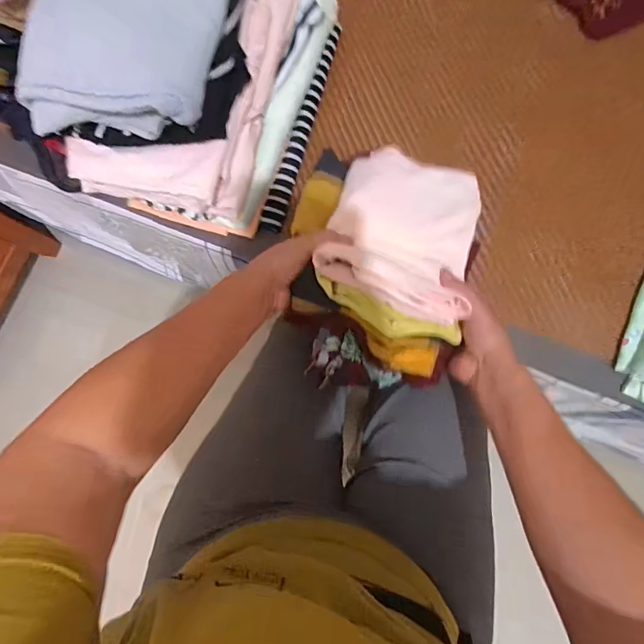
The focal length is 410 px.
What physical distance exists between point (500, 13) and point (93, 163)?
2.060ft

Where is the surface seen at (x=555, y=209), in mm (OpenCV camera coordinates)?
(321, -155, 569)

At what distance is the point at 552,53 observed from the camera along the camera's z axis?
61.3 centimetres

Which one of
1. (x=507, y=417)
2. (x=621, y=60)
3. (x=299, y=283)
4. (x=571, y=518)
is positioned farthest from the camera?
(x=621, y=60)

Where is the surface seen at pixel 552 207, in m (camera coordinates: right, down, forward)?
(0.316, -0.156, 0.567)

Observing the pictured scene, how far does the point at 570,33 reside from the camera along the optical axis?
608 mm

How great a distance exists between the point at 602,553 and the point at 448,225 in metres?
0.34

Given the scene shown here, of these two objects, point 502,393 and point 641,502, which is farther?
point 641,502

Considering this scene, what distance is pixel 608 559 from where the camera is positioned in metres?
0.29

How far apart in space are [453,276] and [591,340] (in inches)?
9.34

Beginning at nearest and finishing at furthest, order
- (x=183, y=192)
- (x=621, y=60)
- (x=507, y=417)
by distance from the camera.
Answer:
(x=507, y=417) < (x=183, y=192) < (x=621, y=60)

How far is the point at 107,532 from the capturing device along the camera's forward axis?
268 mm

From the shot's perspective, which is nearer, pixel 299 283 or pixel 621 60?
pixel 299 283

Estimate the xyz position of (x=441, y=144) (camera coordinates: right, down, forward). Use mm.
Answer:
(173, -257, 599)

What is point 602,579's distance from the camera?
0.29m

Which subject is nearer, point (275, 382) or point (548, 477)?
point (548, 477)

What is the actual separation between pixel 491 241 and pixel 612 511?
35.4 cm

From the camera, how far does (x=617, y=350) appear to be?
53.5 cm

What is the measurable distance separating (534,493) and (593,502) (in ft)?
0.14

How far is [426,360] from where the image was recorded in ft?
1.38

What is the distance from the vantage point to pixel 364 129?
600 mm

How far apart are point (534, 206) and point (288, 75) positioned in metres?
0.37

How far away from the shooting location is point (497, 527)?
487 mm
